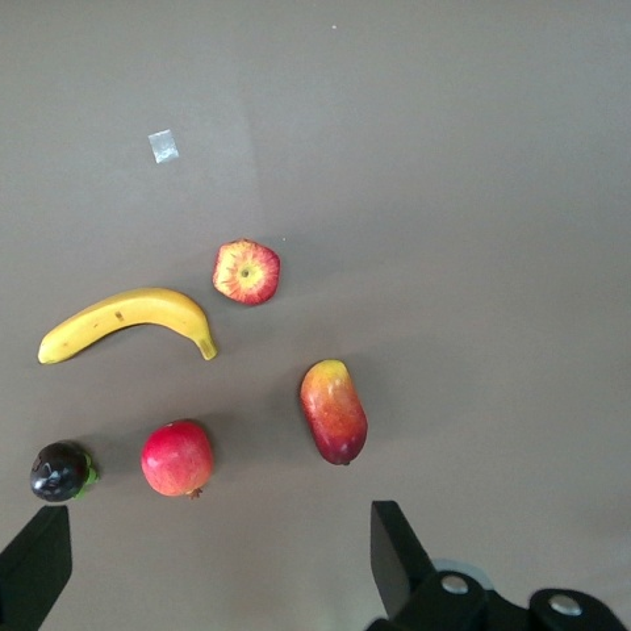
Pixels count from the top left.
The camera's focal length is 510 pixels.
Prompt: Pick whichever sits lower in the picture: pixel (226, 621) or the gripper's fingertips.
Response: pixel (226, 621)

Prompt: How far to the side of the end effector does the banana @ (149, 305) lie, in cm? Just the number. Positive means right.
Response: -10.2

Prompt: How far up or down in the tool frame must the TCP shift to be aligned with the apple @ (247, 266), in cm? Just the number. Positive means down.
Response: -8.6

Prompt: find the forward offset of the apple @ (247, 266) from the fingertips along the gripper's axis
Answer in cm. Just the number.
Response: 34.6

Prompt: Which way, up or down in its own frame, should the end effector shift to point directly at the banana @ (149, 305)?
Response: up

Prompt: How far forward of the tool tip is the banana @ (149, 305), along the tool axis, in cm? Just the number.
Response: 37.0

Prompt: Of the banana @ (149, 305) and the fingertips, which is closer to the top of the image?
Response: the banana @ (149, 305)

